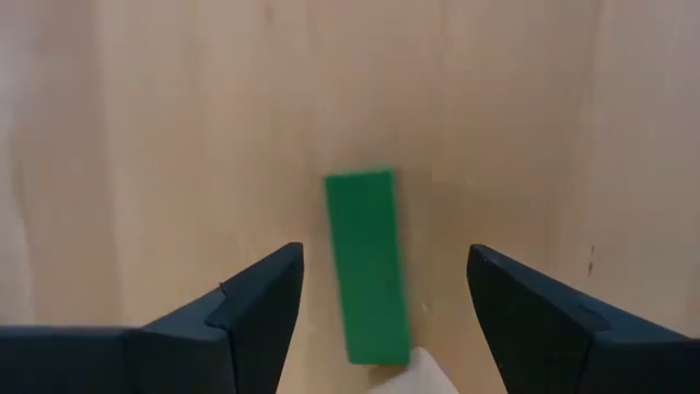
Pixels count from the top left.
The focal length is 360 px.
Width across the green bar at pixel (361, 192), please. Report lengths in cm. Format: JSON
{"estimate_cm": 2.4}

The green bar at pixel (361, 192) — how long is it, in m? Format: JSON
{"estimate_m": 0.076}

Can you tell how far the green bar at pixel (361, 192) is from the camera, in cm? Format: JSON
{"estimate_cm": 13.0}

